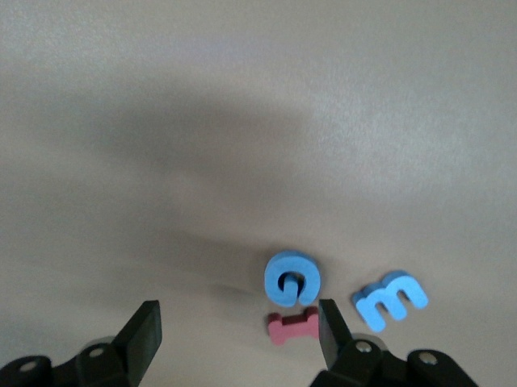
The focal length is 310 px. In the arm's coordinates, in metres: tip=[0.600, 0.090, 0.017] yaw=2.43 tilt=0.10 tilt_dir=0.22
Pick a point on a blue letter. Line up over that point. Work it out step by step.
Blue letter: pixel (289, 265)
Going straight down, the gripper lands at: (243, 287)
Gap right in the image ≈ 0.026 m
Gap up in the image ≈ 0.017 m
Image right, in the arm's axes = (cos(yaw), sin(yaw)) = (cos(2.43), sin(2.43)) = (-0.757, 0.653)
Image up, in the arm's axes = (-sin(yaw), cos(yaw)) = (-0.653, -0.757)
Move = gap right * image right + gap up * image up = 0.026 * (-0.757, 0.653) + 0.017 * (-0.653, -0.757) = (-0.031, 0.004) m
Goal = tip + move = (0.600, 0.090) + (-0.031, 0.004) = (0.569, 0.094) m
Distance to move = sqrt((-0.031)^2 + 0.004^2) = 0.031 m
Already lined up (within 0.02 m)? 0.031 >= 0.02, so no
